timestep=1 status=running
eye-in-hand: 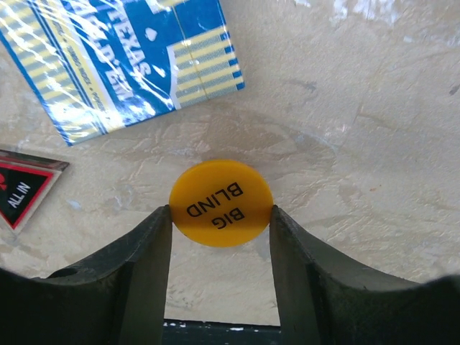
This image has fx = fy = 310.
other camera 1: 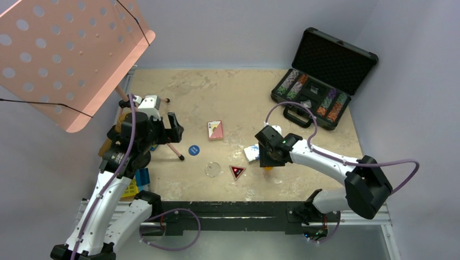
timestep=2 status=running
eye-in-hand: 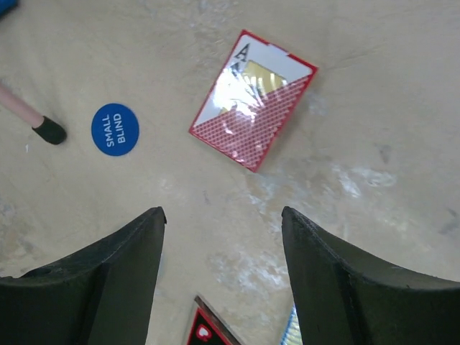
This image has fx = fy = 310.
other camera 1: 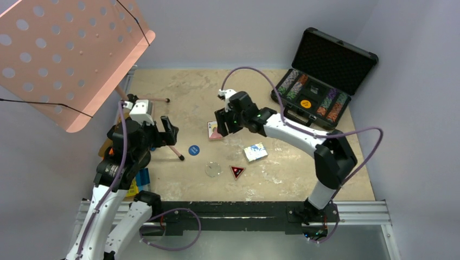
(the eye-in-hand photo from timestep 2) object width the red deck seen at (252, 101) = 64 mm.
